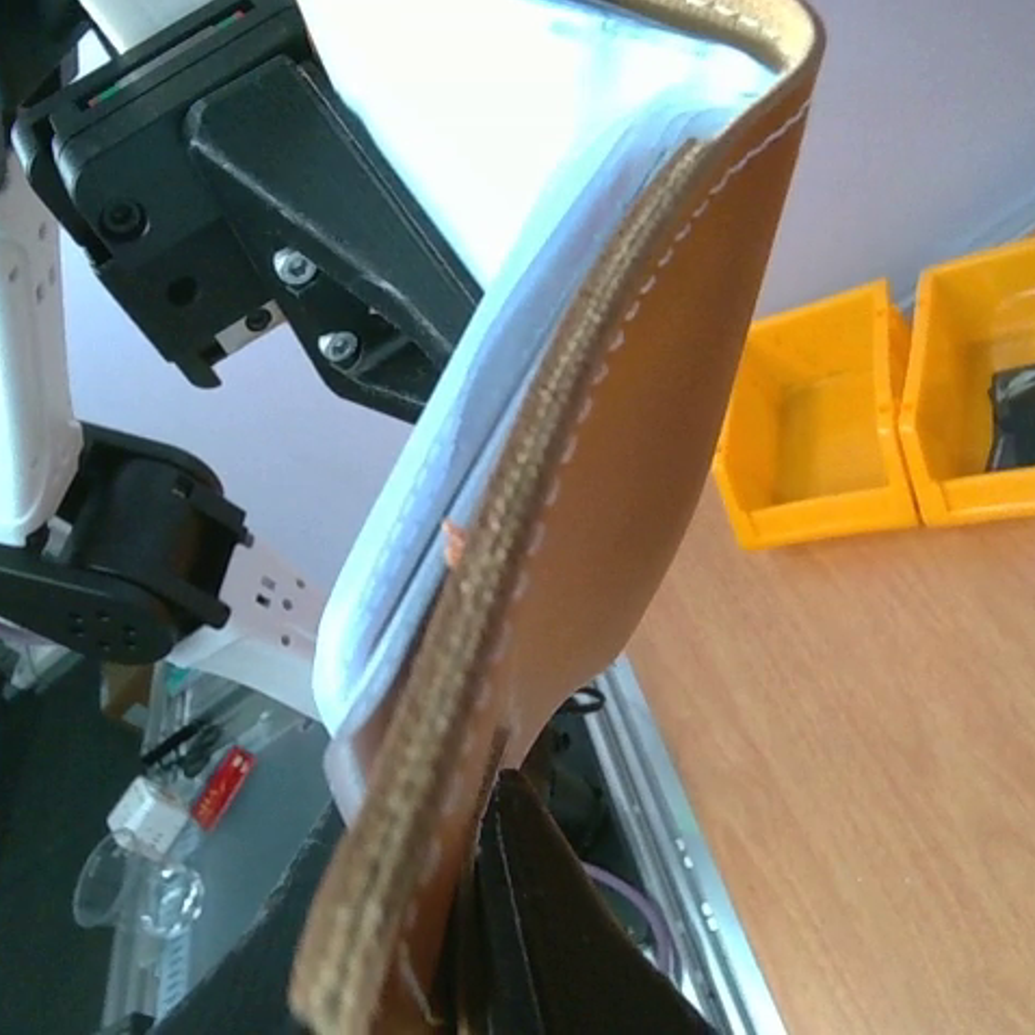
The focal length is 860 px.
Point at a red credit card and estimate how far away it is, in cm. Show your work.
Location: (226, 780)
Opposite edges: (200, 823), (243, 751)
Size in pixels = √((243 - 200)² + (823 - 751)²) = 84 px
Real size ≈ 8.5 cm
Distance = focal length · real size / size in pixels = 860 · 8.5 / 84 = 87.0 cm
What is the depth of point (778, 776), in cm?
53.2
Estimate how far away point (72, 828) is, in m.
2.827
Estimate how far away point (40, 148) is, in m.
0.140
